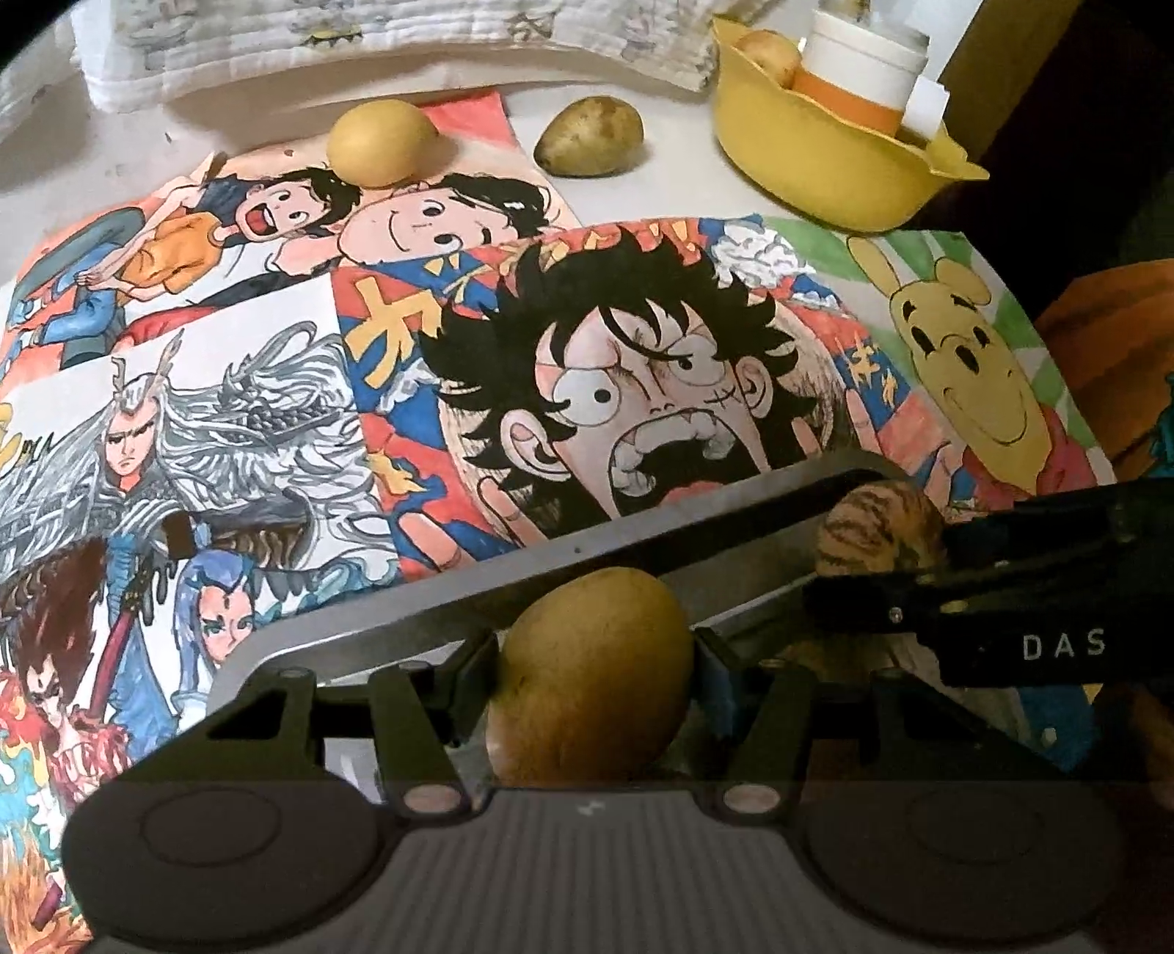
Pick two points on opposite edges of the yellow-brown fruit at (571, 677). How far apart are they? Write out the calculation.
Actual size ≈ 4.8 cm
Endpoints: (497, 677), (691, 677)
Size in the image = 691 - 497 = 194 px
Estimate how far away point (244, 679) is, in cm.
14.3
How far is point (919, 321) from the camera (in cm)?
30.5
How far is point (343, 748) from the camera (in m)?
0.149
